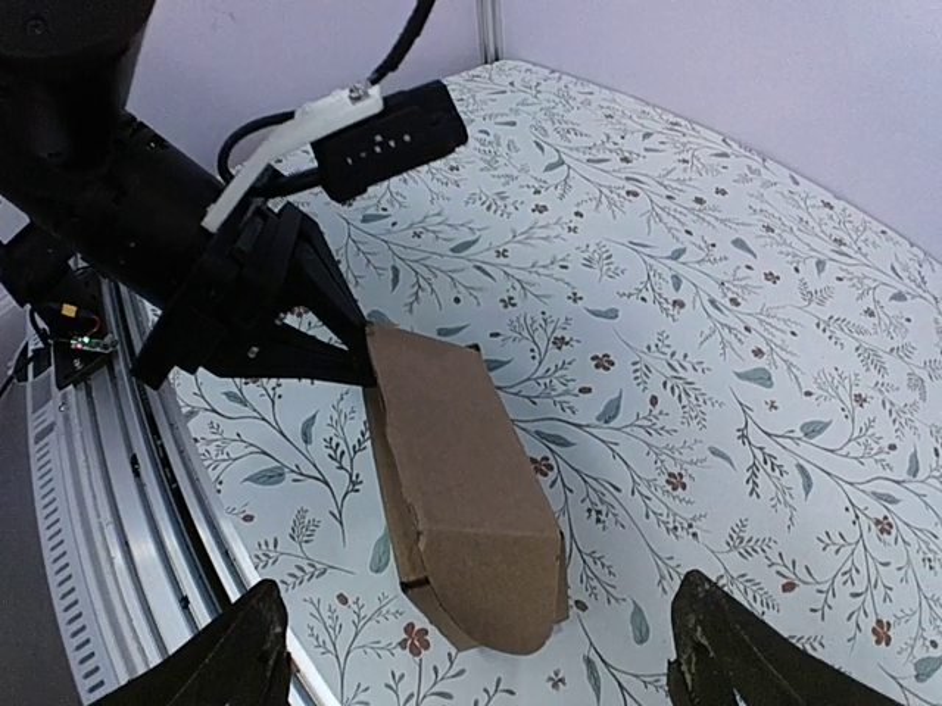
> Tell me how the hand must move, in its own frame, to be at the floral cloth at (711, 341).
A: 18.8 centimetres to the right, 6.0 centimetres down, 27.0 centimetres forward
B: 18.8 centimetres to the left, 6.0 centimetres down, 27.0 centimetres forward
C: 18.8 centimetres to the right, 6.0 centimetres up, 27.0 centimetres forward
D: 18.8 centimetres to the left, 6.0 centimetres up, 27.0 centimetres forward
A
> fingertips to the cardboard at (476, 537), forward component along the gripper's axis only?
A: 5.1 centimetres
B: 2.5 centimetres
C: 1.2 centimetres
A
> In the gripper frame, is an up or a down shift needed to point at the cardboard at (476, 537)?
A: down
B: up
A
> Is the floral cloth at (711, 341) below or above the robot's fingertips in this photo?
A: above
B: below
A
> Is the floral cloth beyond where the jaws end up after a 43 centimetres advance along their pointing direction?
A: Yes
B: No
B
